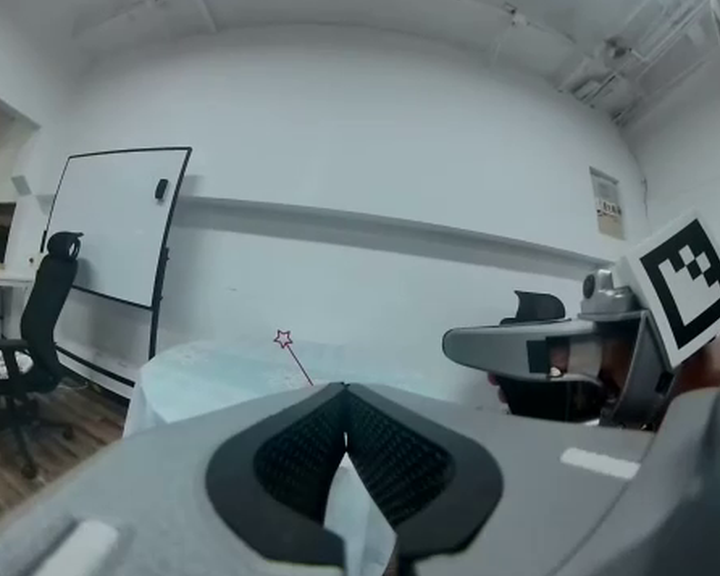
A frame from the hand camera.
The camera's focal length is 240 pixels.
[INFO] the point at (218,334) depth (from camera): 1.3 m
[INFO] Euclidean distance the point at (491,129) to the point at (218,334): 2.2 m
[INFO] depth reading for the point at (491,129): 1.4 m
